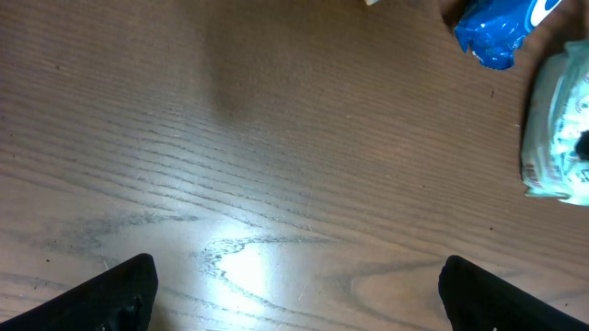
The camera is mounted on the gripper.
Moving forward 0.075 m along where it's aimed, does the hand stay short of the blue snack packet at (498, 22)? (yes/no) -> Yes
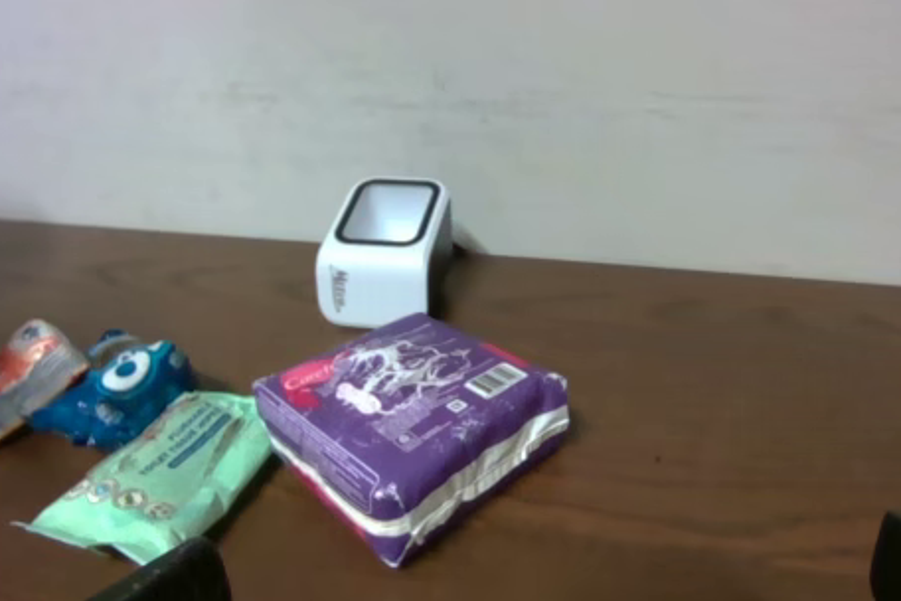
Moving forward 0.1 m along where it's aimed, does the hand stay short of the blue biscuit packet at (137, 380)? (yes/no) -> Yes
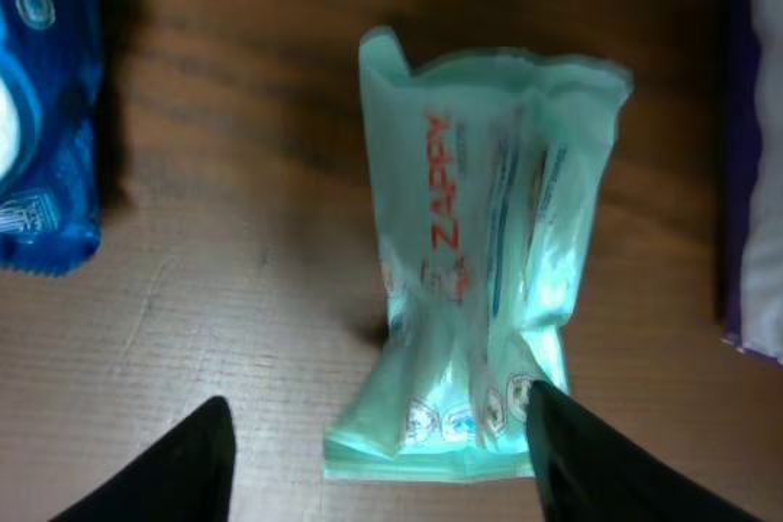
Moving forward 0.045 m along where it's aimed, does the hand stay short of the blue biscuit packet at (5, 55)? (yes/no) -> No
